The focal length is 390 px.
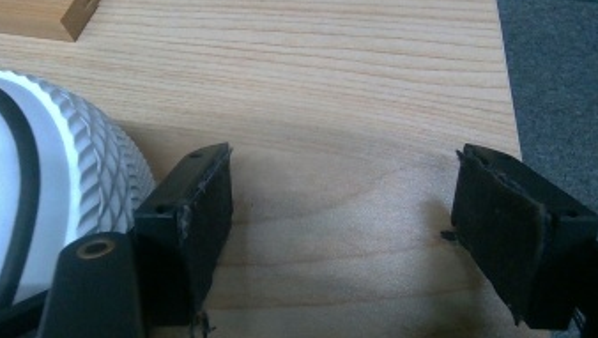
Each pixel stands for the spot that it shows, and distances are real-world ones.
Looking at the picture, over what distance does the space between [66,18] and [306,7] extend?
0.09 metres

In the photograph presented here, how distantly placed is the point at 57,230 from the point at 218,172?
1.21 inches

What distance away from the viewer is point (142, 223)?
62 millimetres

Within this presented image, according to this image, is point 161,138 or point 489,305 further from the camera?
point 161,138

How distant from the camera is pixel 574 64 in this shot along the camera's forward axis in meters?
0.89

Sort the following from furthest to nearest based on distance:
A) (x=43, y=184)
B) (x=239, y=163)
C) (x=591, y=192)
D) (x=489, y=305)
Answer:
(x=591, y=192), (x=239, y=163), (x=489, y=305), (x=43, y=184)

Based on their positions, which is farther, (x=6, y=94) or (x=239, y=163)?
(x=239, y=163)

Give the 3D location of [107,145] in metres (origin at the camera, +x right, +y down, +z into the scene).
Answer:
(-0.039, -0.005, 0.078)

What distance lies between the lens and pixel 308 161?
116 mm

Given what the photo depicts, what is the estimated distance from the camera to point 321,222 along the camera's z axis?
108mm

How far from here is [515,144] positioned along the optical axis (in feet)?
0.39

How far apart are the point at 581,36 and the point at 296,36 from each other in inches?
43.42

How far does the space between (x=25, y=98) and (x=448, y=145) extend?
0.356ft

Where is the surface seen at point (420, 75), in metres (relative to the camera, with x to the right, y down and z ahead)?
(0.042, -0.033, 0.131)

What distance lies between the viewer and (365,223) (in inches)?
4.22

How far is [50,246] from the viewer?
64 mm

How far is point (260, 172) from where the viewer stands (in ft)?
0.38

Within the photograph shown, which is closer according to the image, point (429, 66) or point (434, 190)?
point (434, 190)

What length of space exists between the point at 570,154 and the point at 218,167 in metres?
0.91

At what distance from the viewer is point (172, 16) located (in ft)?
0.48

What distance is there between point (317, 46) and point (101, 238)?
0.10m

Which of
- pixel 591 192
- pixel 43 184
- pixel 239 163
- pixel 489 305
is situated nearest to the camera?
pixel 43 184

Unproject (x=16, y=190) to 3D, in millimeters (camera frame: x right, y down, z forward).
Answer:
(-47, 4, 64)
